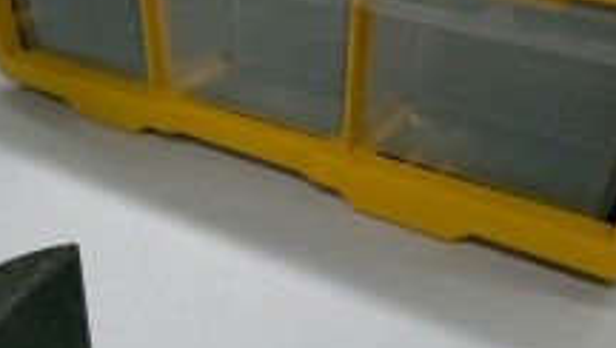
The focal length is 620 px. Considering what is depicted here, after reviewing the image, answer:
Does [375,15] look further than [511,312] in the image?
Yes

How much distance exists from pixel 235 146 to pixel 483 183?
0.422ft

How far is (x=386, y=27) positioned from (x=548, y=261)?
119mm

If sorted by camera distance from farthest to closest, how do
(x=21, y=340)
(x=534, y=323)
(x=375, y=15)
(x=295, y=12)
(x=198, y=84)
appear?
(x=198, y=84)
(x=295, y=12)
(x=375, y=15)
(x=534, y=323)
(x=21, y=340)

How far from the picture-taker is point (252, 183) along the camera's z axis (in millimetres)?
311

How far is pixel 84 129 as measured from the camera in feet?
1.199

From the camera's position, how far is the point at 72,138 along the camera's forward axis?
0.355 meters

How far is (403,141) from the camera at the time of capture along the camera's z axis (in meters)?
0.282

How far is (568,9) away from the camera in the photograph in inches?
8.41

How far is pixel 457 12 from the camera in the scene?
0.231 metres

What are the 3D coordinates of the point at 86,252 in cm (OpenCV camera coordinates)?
(-9.4, 3.4, 26.2)

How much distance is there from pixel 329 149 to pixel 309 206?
2.8 cm

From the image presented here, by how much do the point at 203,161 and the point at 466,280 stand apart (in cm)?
15.5

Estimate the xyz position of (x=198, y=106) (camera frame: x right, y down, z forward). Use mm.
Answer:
(-58, -35, 333)

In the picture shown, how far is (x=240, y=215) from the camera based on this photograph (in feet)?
0.942

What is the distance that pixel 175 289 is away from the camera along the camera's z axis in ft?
0.793

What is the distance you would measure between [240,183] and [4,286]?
0.234m

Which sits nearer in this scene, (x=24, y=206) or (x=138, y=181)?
(x=24, y=206)

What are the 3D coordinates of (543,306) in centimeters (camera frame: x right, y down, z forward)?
(9.0, 5.1, 23.3)

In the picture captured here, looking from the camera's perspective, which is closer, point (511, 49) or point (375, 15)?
point (511, 49)

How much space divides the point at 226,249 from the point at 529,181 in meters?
0.130

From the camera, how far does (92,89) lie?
359 millimetres

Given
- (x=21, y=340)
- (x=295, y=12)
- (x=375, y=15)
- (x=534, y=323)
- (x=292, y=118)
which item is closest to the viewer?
(x=21, y=340)
